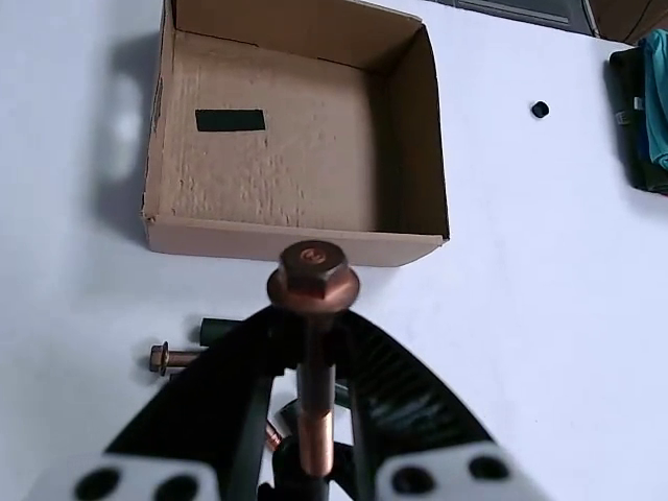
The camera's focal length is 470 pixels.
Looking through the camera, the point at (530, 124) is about 46.9 cm away.
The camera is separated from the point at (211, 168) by 33.9 cm.
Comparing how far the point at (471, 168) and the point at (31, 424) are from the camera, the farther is the point at (471, 168).
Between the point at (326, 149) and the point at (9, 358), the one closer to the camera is the point at (9, 358).
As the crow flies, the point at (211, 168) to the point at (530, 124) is 31.8 cm.
